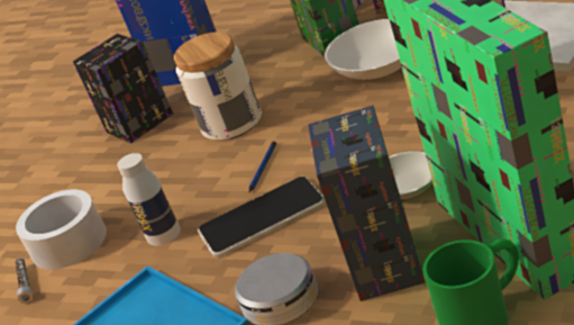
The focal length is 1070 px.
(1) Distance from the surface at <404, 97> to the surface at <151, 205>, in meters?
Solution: 0.37
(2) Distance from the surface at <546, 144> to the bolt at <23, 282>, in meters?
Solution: 0.67
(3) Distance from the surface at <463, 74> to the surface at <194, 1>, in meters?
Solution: 0.70
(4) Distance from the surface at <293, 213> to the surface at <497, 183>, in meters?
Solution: 0.32
